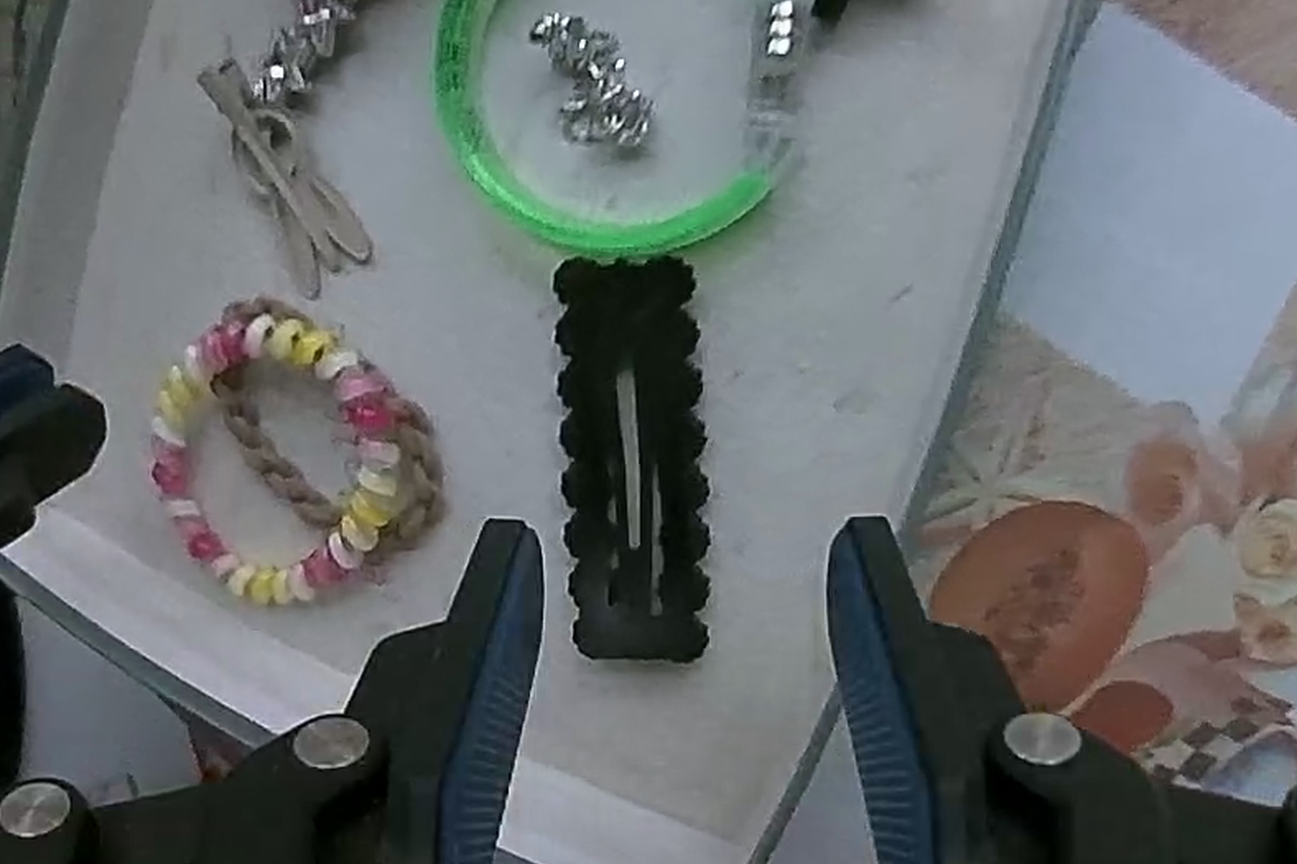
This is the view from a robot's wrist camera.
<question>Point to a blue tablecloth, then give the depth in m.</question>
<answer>I don't see a blue tablecloth.</answer>
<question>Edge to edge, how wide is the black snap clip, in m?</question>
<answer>0.028 m.</answer>
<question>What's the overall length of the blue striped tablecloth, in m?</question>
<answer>I can't see the blue striped tablecloth here.</answer>
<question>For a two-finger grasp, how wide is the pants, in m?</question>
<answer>I'd need a view that shows the pants, and this one doesn't.</answer>
